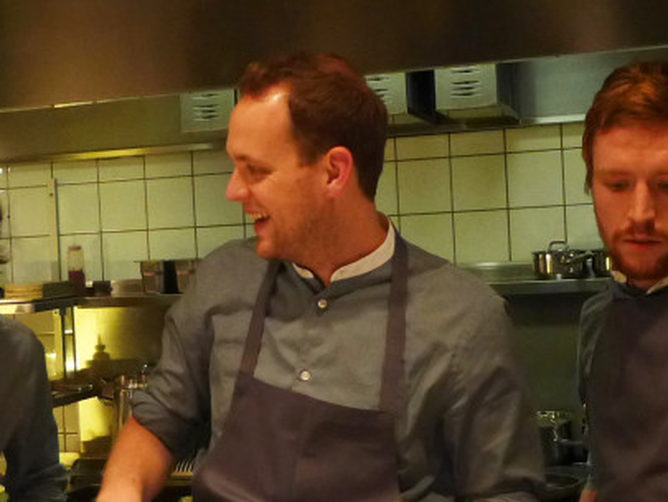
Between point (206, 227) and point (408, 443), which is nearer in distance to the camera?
point (408, 443)

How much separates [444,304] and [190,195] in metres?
2.83

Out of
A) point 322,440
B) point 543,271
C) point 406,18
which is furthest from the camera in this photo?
point 543,271

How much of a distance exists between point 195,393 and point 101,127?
2381 millimetres

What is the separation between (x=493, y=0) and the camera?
10.4 ft

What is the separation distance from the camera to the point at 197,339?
2.14 metres

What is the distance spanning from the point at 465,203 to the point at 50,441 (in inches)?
95.8

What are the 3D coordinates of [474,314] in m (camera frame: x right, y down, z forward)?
(0.21, 0.10, 1.97)

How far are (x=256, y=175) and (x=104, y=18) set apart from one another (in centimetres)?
166

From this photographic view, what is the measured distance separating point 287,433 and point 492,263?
253 cm

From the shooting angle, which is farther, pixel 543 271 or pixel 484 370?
pixel 543 271

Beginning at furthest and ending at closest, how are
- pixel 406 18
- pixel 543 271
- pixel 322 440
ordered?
1. pixel 543 271
2. pixel 406 18
3. pixel 322 440

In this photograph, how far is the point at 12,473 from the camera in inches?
89.3

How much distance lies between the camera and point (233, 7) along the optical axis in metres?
3.36

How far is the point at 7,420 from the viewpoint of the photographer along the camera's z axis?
218 centimetres

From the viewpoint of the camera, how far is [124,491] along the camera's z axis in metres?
1.99

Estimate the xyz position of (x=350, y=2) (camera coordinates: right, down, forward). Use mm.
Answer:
(38, -610, 3258)

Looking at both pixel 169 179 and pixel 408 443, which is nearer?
pixel 408 443

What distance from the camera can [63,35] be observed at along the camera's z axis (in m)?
3.52

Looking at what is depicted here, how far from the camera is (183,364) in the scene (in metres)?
2.15

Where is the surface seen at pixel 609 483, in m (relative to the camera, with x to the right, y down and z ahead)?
(0.42, 0.35, 1.99)

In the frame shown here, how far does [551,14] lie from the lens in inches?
123

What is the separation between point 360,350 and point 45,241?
3.08 metres
